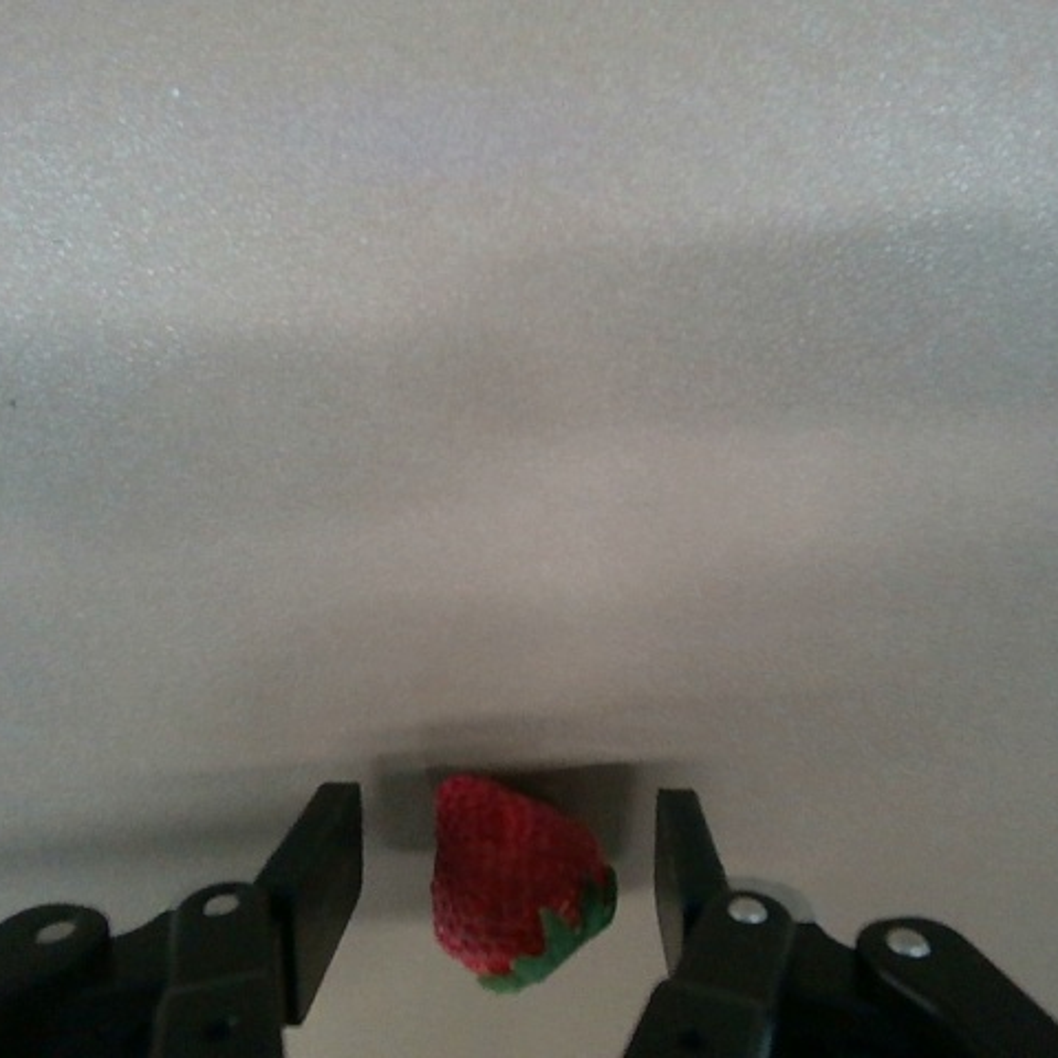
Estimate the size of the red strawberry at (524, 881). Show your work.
Physical size ≈ 3.0 cm
Endpoints: (519, 987), (529, 798)
Apparent size = sqrt((529 - 519)^2 + (987 - 798)^2) = 189 px
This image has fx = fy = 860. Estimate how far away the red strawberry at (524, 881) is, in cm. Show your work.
Depth = focal length * physical size / apparent size = 860 * 3.0 / 189 = 13.7 cm
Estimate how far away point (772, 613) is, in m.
0.15
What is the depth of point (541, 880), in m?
0.14
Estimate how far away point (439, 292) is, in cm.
13.5
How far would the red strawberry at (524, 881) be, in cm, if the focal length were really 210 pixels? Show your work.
Depth = focal length * physical size / apparent size = 210 * 3.0 / 189 = 3.3 cm
